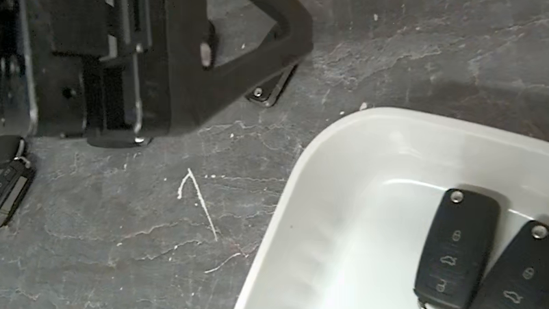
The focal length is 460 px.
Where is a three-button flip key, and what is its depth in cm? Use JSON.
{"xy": [458, 244], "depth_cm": 25.3}
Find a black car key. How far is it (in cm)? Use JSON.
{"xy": [532, 275], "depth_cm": 23.3}
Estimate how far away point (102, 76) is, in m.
0.132
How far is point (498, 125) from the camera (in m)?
0.282
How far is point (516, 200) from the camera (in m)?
0.249
